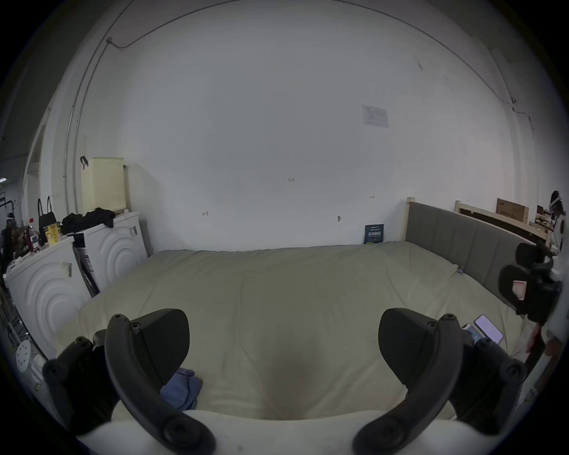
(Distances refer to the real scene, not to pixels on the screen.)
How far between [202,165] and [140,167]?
64.1cm

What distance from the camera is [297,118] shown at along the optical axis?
0.99m

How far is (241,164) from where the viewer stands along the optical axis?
3.519 ft

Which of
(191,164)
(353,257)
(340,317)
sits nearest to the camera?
(340,317)

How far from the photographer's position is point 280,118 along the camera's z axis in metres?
0.99

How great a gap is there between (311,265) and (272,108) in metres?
1.05

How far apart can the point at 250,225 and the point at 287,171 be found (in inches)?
18.05

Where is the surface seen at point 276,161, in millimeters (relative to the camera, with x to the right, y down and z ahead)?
(-57, -447, 1074)

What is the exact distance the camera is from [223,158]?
3.467 ft

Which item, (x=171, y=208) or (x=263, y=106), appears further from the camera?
(x=171, y=208)

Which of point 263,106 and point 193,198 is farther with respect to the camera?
point 193,198

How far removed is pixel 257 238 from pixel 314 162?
67.3cm

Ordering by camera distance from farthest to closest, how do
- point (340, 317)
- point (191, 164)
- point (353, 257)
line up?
1. point (191, 164)
2. point (353, 257)
3. point (340, 317)

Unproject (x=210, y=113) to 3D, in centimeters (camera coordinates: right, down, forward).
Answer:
(-53.8, -83.4, 96.1)

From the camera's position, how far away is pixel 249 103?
95.6 cm

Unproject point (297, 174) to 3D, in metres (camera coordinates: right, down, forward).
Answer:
(0.085, -0.362, 1.099)

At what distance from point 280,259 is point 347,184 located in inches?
27.40

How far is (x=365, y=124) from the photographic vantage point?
3.280 ft

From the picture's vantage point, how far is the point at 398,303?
0.51m

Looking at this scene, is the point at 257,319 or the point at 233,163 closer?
the point at 257,319

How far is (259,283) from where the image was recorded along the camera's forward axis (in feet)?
2.39

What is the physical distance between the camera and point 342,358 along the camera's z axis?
1.148 feet

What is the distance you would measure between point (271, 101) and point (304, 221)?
89.6 cm
